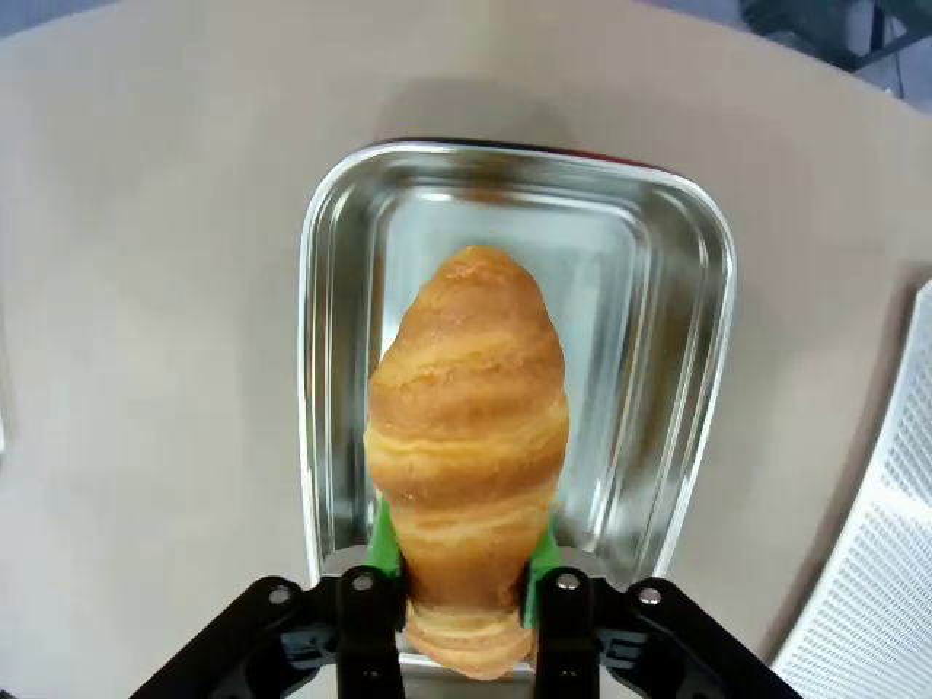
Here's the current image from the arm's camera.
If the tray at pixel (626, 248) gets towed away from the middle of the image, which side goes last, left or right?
left
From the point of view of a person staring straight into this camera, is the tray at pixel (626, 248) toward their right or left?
left
